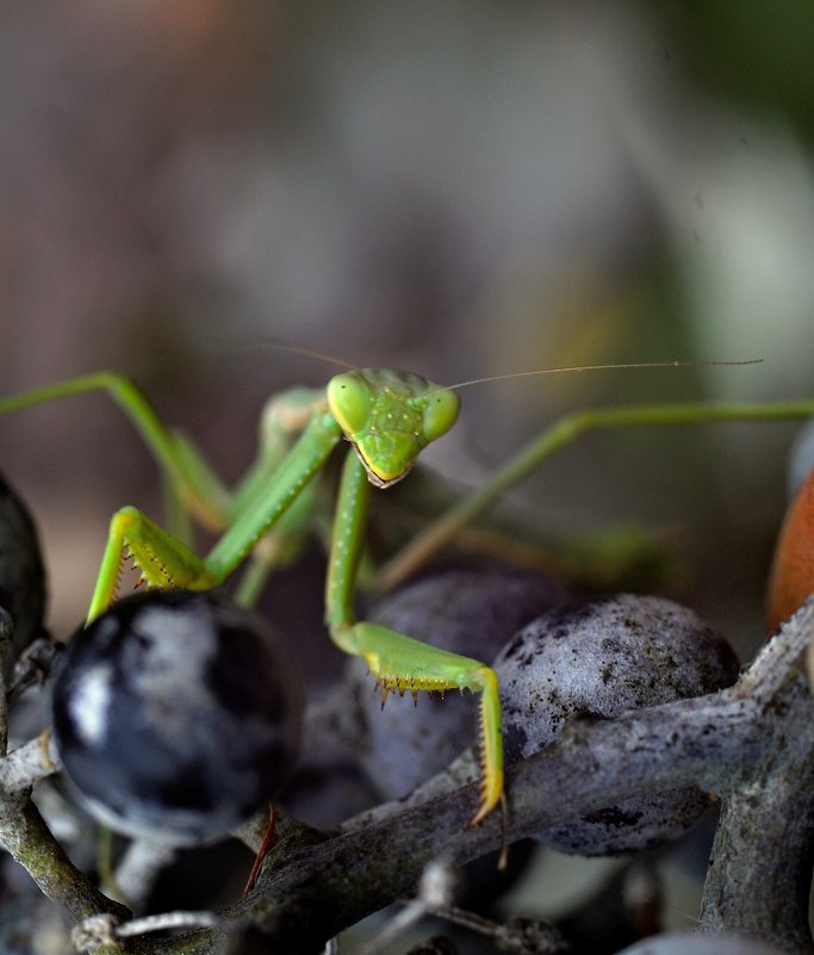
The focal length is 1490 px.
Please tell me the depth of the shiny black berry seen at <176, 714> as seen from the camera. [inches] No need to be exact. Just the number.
3
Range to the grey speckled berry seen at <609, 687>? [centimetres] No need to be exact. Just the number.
8
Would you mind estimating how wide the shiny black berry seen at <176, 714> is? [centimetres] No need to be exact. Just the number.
1
